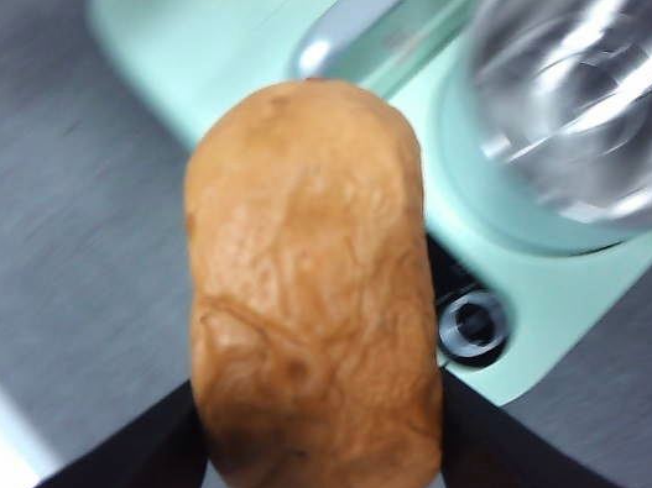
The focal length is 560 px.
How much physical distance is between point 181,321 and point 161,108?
0.476ft

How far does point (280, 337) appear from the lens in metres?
0.095

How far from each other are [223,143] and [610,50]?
11.36 inches

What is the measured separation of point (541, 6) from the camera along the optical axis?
29.2 cm

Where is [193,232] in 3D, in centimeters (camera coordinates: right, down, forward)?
(-2.4, -0.2, 10.3)

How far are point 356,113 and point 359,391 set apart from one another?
50mm

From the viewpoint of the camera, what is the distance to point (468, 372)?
32.3 centimetres

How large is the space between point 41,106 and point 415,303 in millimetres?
407

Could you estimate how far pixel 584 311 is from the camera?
1.077 ft

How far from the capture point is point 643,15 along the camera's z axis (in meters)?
0.299

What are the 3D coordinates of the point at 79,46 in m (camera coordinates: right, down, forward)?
(-0.187, -0.150, 0.427)

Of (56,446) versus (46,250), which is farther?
(46,250)

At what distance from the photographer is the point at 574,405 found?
37.2cm

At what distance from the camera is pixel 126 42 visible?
331mm

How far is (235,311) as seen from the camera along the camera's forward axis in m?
0.096

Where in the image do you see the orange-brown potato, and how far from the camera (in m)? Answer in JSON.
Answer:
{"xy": [311, 293], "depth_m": 0.095}

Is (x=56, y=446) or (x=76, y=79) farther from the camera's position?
(x=76, y=79)

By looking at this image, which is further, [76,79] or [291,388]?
[76,79]
